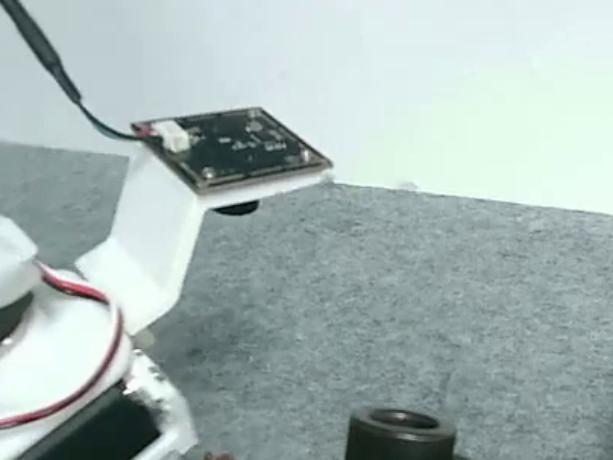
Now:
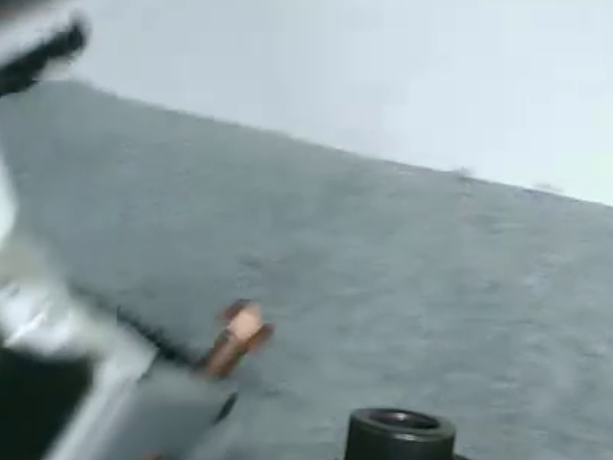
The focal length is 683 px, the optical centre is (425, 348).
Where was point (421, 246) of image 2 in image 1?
[284, 257]
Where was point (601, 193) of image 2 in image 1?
[458, 187]
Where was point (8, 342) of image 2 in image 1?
moved
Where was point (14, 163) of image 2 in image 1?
out of view
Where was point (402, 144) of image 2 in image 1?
hidden
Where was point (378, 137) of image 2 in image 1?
hidden
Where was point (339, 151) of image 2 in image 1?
hidden
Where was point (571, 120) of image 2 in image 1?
[419, 119]
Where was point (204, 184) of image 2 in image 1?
[53, 217]
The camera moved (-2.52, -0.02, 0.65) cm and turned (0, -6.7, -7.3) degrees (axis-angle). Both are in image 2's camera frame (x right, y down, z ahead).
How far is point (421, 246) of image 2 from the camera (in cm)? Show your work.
Match in image 1: (284, 257)
Lens distortion: small
Corrected for the turn = (284, 257) rotated by (0, 6.7, 7.3) degrees = (378, 247)
Parallax in x = 378 - 421 = -43 px
Pixels from centre = 378 - 425 = -47 px
Depth = (focal length * move right - pixels from centre * move ahead) / parallax = (683 * (-2.52) - (-47) * 0.65) / (-43) = (-1721.16 - (-30.55)) / (-43) = -1690.61 / (-43) = 39.3 cm
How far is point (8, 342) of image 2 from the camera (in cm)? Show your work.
Match in image 1: it moved, so can't triangulate
Depth by eye: about 12.9 cm
